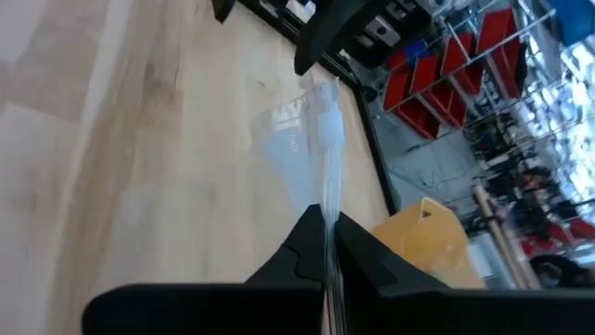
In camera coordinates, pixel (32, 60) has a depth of 23.3 centimeters.
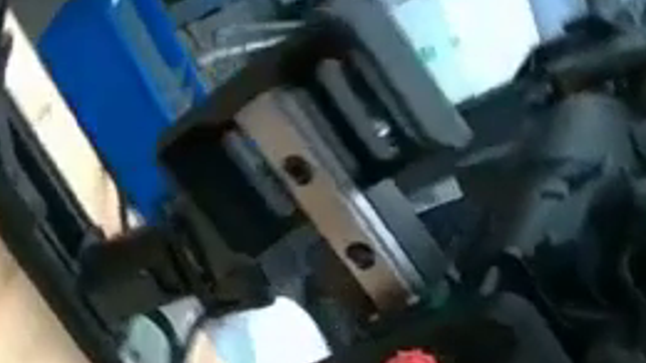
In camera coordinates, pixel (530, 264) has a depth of 14.7 centimeters.
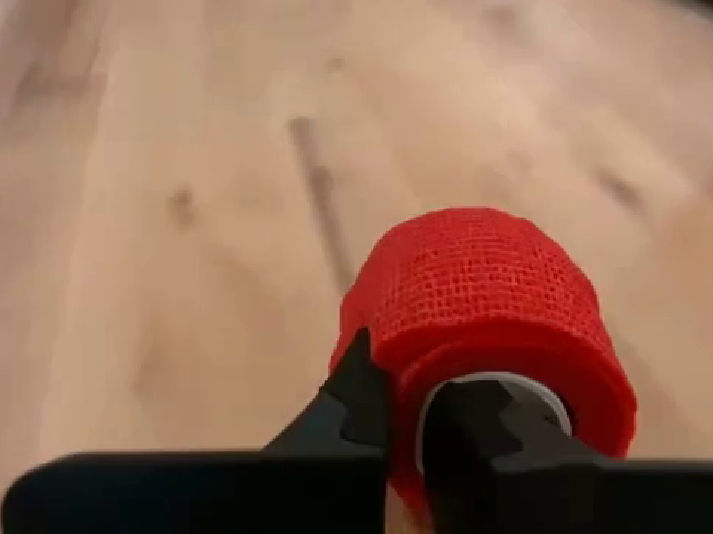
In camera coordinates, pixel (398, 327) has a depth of 8.6 centimeters.
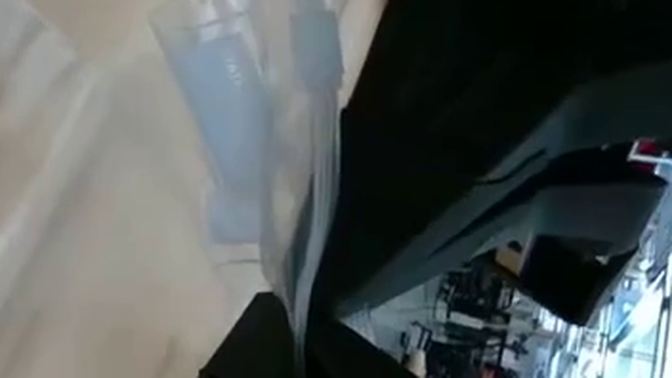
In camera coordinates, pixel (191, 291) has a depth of 35.5 centimeters.
